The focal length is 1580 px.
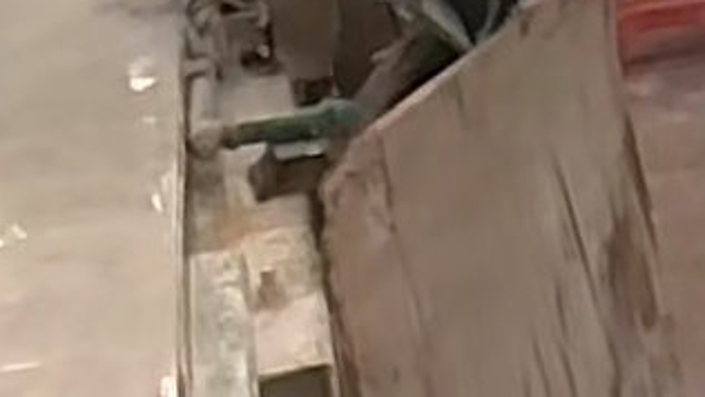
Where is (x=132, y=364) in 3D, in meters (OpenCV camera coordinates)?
(-0.140, 0.106, 1.005)

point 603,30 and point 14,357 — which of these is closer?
point 14,357

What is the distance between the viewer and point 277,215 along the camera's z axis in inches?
52.10

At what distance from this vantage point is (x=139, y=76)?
1.46 m

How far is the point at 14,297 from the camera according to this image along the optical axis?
108.0 centimetres

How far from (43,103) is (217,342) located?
47.9cm

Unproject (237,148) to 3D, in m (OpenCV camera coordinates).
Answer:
(-0.099, -0.043, 1.372)

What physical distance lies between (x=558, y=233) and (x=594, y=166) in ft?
0.29

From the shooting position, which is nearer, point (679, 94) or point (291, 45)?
point (291, 45)

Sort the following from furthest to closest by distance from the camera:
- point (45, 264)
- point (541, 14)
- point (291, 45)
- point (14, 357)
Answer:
point (291, 45) → point (541, 14) → point (45, 264) → point (14, 357)

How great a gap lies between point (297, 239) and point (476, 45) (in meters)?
0.27

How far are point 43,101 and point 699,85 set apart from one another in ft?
5.73

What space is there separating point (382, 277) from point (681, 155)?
1.48 meters

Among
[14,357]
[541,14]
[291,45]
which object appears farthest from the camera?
[291,45]

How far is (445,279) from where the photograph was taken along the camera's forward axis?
54.94 inches

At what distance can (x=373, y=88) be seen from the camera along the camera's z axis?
5.252 feet

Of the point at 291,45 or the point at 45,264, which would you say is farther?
the point at 291,45

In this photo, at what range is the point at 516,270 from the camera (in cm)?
149.2

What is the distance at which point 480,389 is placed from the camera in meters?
1.46

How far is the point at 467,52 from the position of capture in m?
1.42

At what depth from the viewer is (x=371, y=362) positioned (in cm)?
133.5

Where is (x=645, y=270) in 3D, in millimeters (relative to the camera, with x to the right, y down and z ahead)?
(312, 77, 1677)

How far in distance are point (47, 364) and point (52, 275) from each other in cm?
11.4
